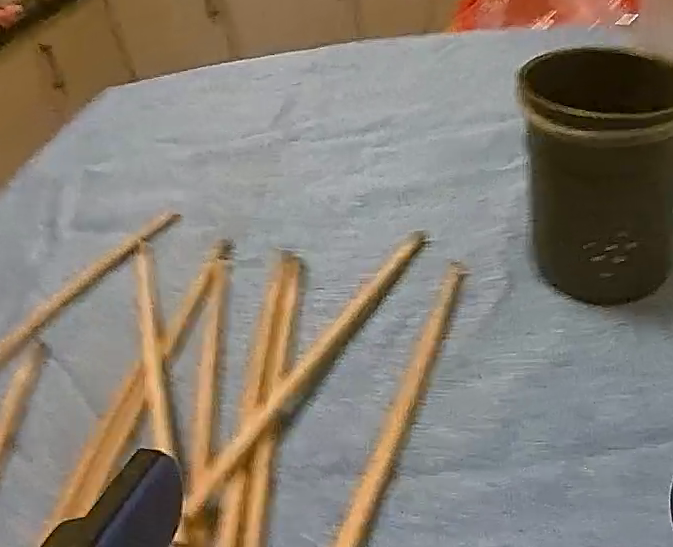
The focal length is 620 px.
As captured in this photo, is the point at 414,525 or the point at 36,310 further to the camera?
the point at 36,310

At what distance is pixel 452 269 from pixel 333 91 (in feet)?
0.916

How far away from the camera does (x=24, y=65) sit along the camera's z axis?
1.299 metres

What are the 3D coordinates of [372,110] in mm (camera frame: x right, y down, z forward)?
(27, -130, 478)

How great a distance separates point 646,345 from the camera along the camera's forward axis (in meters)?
0.245

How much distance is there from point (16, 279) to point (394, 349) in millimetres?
291

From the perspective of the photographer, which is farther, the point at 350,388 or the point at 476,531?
the point at 350,388

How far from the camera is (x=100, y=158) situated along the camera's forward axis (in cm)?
53.3

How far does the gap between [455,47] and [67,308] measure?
41.7 centimetres

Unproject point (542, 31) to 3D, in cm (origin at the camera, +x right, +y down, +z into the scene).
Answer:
(20.2, -24.7, 56.2)

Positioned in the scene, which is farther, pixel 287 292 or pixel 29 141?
pixel 29 141

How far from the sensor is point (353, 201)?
38.1 cm

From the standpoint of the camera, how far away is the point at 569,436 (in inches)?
8.72

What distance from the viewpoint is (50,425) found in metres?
0.287

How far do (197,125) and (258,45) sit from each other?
3.947ft

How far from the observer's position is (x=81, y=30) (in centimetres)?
149.7

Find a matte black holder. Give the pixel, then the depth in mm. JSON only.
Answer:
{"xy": [608, 174], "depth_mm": 226}

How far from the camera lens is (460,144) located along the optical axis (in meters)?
0.411
